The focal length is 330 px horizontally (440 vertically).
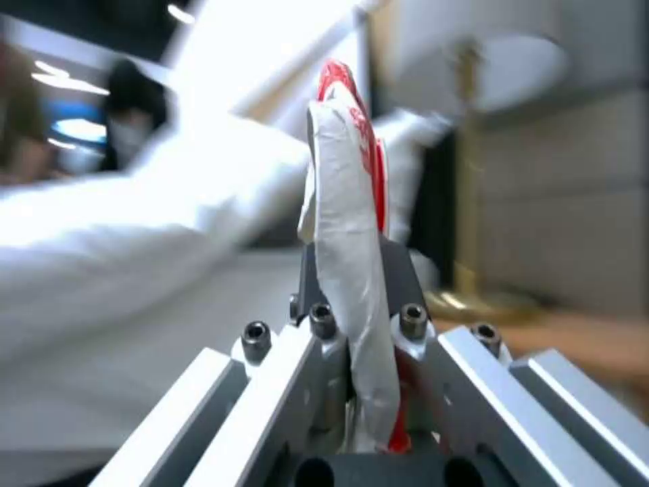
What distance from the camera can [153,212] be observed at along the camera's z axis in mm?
389

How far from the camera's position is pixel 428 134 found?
69.1cm

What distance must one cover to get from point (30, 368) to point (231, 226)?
235 millimetres

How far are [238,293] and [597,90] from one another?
66.9 cm

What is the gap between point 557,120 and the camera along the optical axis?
0.630m

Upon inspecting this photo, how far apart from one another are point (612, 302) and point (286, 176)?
22.92 inches

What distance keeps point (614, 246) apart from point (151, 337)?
0.731m

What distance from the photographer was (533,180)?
2.191ft

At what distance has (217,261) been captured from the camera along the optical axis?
0.434 m

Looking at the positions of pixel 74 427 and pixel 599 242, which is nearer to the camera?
pixel 74 427

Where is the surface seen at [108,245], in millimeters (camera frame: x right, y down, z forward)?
(-229, 2, 344)

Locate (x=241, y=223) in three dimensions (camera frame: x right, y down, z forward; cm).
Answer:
(-12.0, -2.1, 46.6)

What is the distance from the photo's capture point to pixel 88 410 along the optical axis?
36.0cm

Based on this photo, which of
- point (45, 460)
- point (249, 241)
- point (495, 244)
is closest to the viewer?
point (45, 460)

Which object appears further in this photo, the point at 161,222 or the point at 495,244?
the point at 495,244

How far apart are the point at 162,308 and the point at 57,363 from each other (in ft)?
0.343

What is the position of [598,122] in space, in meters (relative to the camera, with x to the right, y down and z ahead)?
(0.484, -0.162, 0.579)

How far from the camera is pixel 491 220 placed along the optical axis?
2.419 feet

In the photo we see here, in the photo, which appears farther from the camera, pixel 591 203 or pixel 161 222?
pixel 591 203

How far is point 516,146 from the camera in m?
0.692

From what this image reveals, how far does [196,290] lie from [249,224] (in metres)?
0.104

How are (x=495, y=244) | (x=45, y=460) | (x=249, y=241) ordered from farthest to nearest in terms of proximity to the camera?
(x=495, y=244) > (x=249, y=241) > (x=45, y=460)

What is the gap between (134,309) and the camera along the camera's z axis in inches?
14.57
